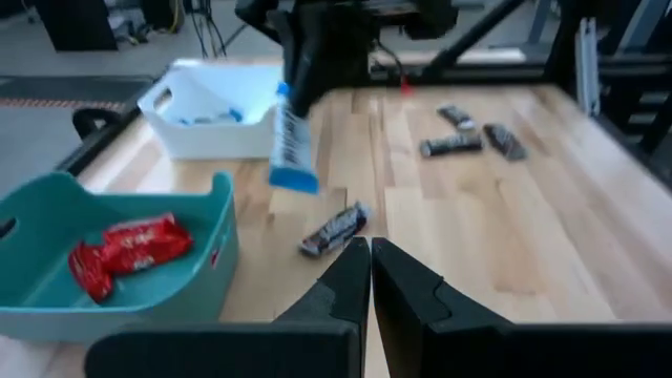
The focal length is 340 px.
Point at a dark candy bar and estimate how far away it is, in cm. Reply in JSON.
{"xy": [502, 140], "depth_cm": 44.9}
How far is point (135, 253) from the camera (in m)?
0.312
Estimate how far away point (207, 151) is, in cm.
45.0
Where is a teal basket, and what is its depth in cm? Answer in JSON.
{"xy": [55, 215], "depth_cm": 32.5}
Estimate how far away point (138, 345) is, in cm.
3.5
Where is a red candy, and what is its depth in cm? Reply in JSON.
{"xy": [85, 261], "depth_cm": 30.4}
